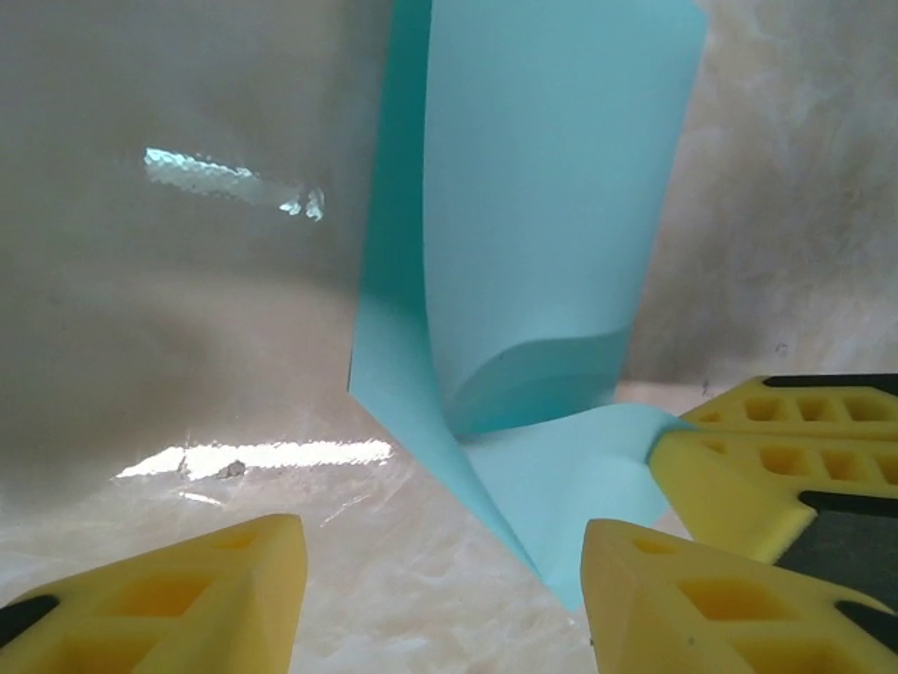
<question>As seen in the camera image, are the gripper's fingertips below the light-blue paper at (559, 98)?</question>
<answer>yes</answer>
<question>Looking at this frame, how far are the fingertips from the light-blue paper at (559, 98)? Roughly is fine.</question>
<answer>approx 10cm</answer>
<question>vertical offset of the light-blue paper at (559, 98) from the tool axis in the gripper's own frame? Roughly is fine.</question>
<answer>7cm up</answer>
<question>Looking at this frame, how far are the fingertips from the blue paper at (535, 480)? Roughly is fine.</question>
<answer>approx 8cm</answer>
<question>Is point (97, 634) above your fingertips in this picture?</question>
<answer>no</answer>
